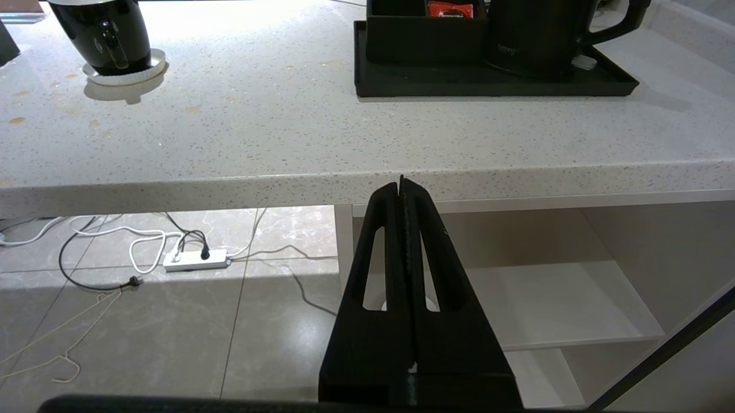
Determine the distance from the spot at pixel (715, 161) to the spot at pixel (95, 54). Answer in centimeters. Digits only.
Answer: 69.7
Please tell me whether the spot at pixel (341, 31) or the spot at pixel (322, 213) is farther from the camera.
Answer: spot at pixel (322, 213)
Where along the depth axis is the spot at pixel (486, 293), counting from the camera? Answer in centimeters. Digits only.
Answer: 68.2
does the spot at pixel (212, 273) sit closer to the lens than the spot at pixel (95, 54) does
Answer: No
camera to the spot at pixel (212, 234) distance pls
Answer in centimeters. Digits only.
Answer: 136.7
